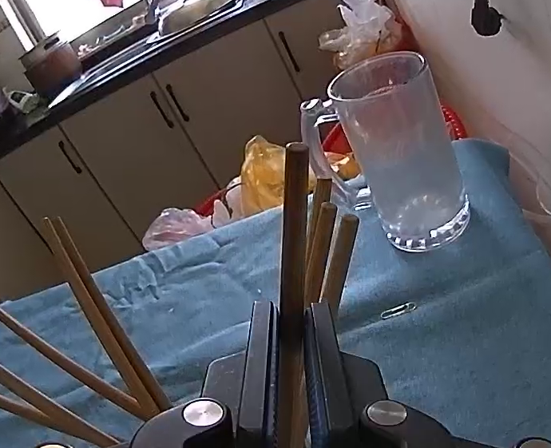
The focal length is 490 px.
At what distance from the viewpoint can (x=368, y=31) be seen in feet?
3.53

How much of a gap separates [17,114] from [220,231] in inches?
65.24

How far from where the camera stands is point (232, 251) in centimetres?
52.2

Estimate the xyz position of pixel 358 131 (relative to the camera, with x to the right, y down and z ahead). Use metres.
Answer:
(0.063, -0.070, 0.364)

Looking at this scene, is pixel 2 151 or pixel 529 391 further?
pixel 2 151

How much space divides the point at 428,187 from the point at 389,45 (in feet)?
2.77

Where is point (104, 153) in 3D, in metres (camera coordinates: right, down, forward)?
(-0.562, -0.224, 1.526)

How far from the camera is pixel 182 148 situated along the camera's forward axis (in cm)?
152.1

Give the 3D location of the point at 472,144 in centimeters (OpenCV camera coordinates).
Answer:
(21.4, -8.4, 49.6)

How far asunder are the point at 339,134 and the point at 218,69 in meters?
0.59

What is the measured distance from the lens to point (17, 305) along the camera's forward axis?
0.64 metres

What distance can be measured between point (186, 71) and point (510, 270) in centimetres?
122.6

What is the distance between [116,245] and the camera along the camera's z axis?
1743 mm

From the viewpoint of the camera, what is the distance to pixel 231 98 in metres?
1.43

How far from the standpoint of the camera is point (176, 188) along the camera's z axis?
1.60 meters

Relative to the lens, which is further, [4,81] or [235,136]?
[4,81]

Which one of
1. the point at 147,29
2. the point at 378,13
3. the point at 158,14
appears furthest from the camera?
the point at 147,29

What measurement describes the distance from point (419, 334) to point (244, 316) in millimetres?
165

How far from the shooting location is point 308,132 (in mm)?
406

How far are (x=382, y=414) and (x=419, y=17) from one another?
103.3 cm

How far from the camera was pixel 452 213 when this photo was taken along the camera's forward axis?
15.55 inches

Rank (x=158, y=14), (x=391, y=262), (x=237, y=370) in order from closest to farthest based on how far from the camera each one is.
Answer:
(x=237, y=370), (x=391, y=262), (x=158, y=14)

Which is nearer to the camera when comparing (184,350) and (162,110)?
(184,350)
